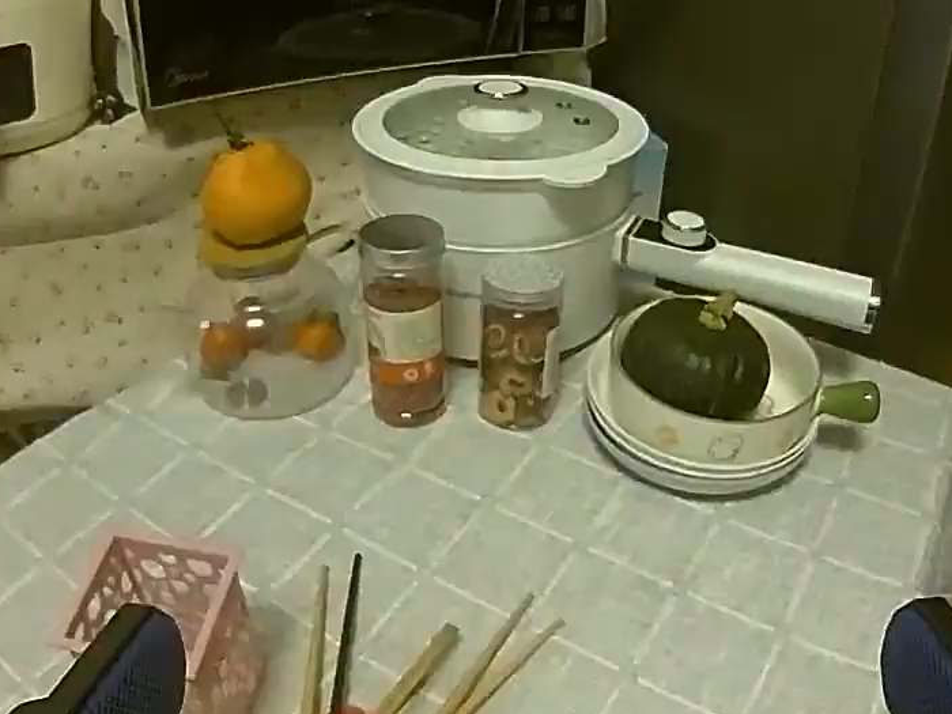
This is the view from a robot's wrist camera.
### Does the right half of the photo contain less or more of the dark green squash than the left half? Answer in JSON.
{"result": "more"}

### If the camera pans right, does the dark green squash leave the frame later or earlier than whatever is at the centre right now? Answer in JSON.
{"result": "later"}

